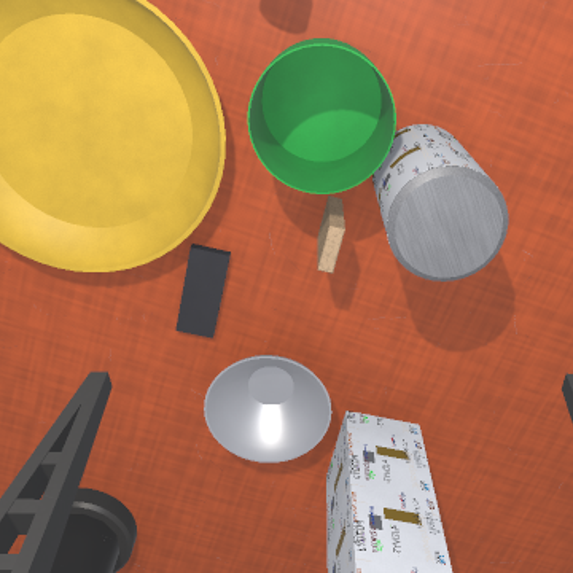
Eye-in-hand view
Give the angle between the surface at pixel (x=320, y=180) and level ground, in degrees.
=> 89°
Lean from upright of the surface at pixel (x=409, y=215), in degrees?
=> 90°
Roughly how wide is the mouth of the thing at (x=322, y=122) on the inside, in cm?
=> 8 centimetres
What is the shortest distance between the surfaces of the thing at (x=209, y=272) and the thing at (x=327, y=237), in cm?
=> 7 centimetres
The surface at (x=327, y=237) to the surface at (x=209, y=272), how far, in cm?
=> 11 centimetres
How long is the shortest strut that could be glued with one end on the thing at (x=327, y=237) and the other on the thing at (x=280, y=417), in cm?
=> 9 centimetres
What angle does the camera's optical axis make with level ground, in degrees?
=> 66°
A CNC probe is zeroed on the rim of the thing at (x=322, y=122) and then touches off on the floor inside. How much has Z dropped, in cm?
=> 7 centimetres
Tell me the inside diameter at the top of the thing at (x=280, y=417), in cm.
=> 9 centimetres
